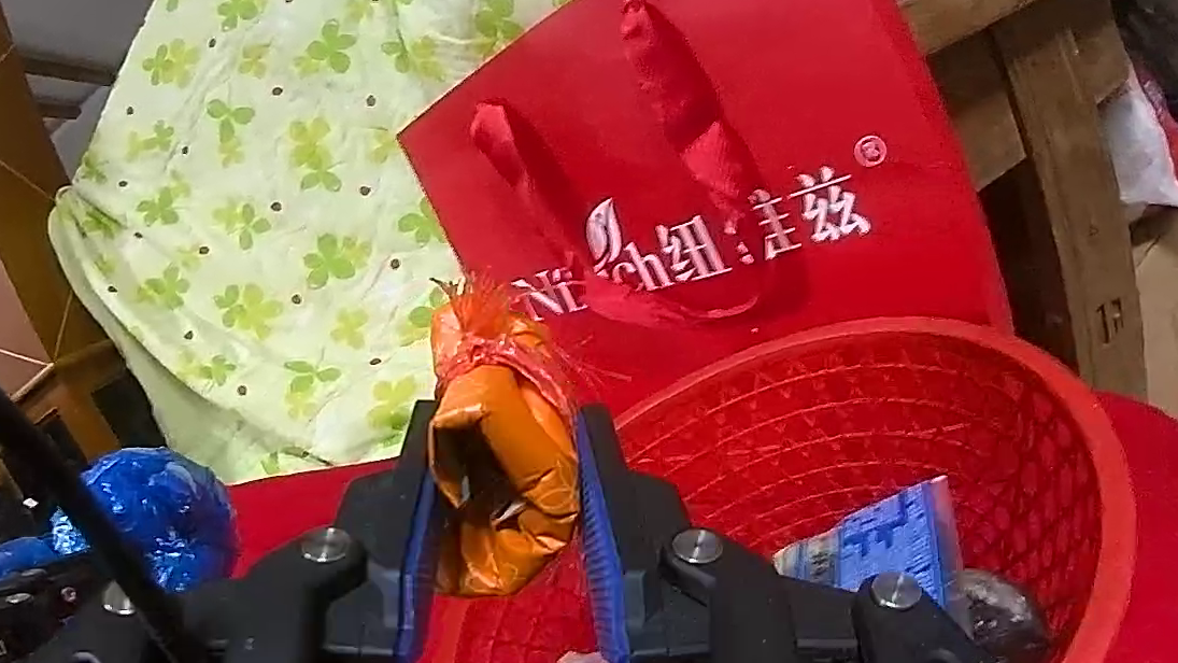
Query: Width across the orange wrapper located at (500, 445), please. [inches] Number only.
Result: 0.9
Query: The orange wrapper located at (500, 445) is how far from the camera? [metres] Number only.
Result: 0.103
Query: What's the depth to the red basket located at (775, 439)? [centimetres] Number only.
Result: 28.8
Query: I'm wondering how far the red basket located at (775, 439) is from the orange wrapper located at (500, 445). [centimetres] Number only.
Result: 23.5
